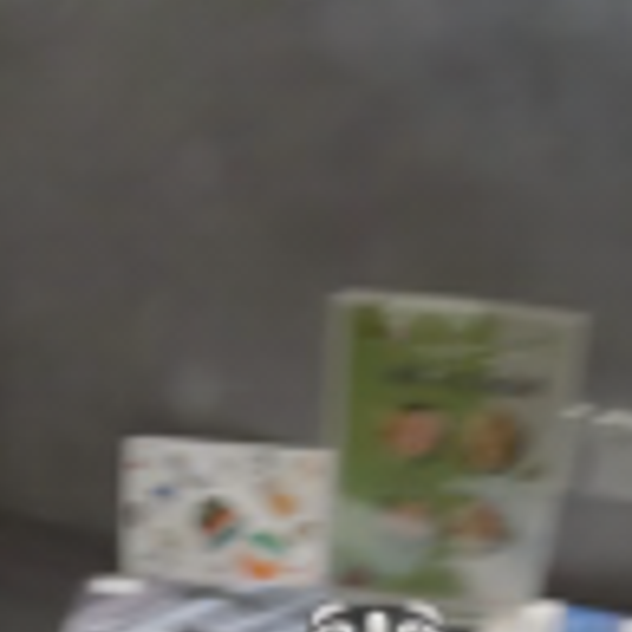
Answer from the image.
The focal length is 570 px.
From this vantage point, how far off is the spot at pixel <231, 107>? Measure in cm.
57.7
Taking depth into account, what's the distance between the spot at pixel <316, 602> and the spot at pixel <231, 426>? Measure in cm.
20.5
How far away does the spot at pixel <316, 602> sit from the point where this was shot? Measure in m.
0.516
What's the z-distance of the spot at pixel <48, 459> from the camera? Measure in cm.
63.7
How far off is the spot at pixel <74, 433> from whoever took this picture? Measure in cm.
62.8
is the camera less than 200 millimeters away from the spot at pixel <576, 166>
no
